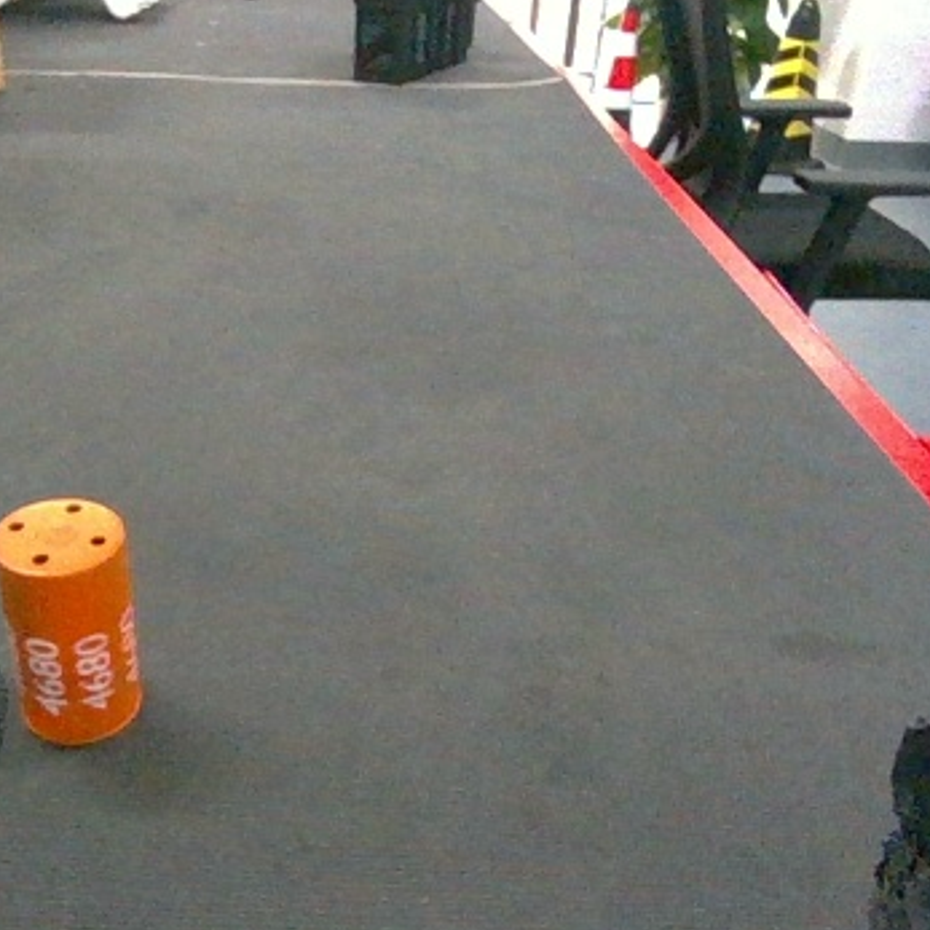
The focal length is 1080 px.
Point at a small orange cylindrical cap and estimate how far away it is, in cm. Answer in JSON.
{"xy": [62, 566], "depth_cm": 35.2}
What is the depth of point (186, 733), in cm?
39.8
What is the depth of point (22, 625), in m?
0.363
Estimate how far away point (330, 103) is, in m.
1.333
